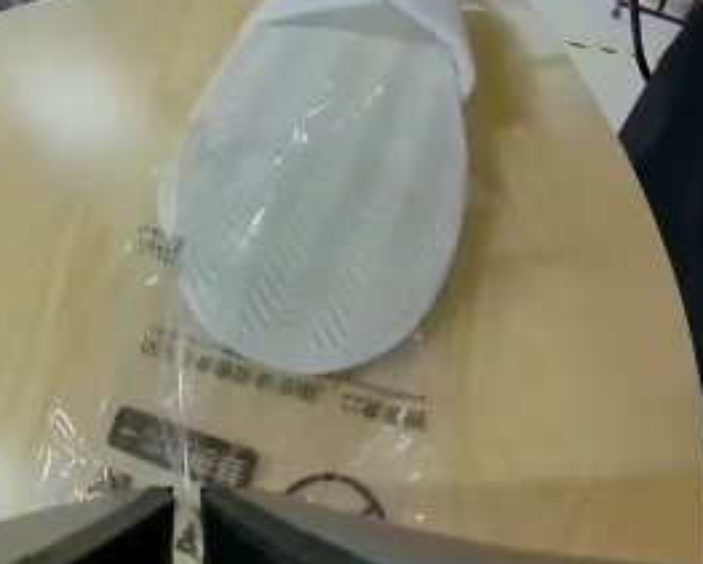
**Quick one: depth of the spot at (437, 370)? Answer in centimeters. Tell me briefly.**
The spot at (437, 370) sits 15 cm from the camera.

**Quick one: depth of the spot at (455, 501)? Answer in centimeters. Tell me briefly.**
The spot at (455, 501) sits 13 cm from the camera.

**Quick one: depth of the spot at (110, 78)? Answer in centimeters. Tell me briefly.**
The spot at (110, 78) sits 23 cm from the camera.

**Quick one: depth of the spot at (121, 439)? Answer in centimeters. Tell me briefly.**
The spot at (121, 439) sits 13 cm from the camera.

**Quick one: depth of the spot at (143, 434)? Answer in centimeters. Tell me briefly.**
The spot at (143, 434) sits 13 cm from the camera.

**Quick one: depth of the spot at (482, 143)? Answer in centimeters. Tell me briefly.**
The spot at (482, 143) sits 21 cm from the camera.

